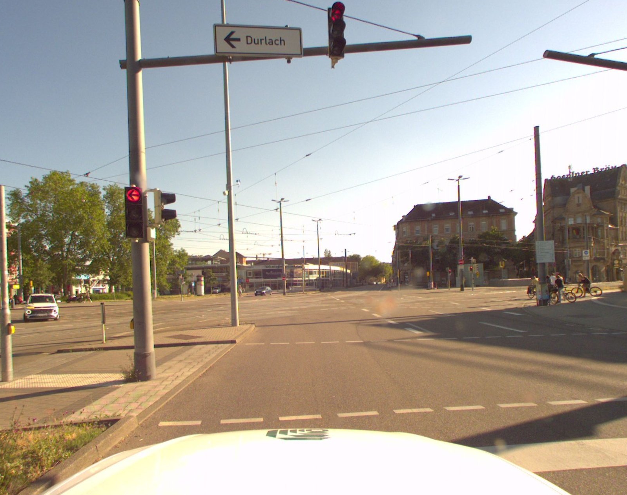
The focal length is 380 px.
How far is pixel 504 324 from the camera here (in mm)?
14430

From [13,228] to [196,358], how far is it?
198 ft

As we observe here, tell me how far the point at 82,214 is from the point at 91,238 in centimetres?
430

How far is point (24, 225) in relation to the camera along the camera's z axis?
59160mm

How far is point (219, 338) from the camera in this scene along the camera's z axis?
10149 mm

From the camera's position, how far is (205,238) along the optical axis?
29.1 meters

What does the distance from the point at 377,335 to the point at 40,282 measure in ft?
175

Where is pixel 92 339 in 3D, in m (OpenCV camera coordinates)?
(-7.08, 2.91, 11.57)

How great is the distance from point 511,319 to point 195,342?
42.8 feet

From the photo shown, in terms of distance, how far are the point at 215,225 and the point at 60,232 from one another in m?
42.4

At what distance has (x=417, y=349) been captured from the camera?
9.11 m

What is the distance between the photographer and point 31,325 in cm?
1803

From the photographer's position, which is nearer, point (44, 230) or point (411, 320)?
point (411, 320)

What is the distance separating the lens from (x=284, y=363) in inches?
296

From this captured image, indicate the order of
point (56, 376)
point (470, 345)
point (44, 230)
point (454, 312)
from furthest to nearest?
point (44, 230)
point (454, 312)
point (470, 345)
point (56, 376)

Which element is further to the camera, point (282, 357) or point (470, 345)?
point (470, 345)

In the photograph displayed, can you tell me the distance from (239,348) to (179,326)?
22.6ft

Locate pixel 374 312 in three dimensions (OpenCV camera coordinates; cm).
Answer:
(315, 339, 1989)

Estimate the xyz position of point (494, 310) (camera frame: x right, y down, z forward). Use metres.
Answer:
(9.57, 3.34, 20.60)

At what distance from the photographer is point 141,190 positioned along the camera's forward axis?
6064 millimetres

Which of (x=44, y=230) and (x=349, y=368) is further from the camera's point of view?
(x=44, y=230)

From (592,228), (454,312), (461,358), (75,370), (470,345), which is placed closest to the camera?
(75,370)

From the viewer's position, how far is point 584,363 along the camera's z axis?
285 inches
